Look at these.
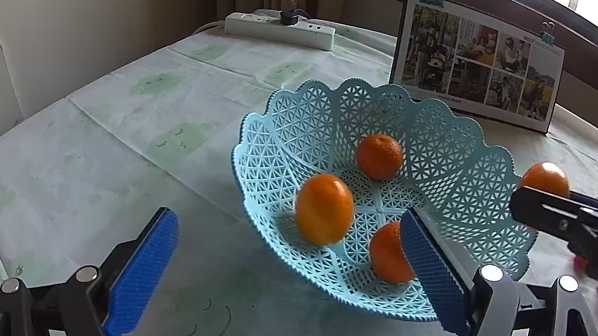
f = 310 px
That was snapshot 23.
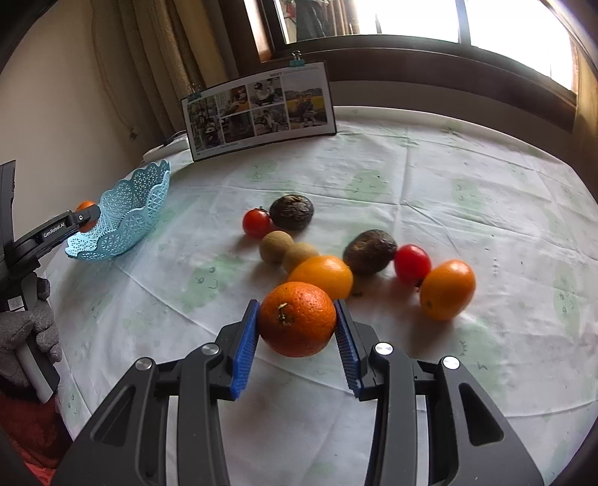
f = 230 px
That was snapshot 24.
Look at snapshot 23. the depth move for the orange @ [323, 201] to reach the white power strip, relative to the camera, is farther
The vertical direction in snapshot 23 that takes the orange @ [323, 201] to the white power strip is up.
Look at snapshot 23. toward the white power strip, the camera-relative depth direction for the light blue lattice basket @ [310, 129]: farther
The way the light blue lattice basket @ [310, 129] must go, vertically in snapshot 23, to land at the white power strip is up.
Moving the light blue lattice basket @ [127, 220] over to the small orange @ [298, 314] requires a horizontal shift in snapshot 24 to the right.
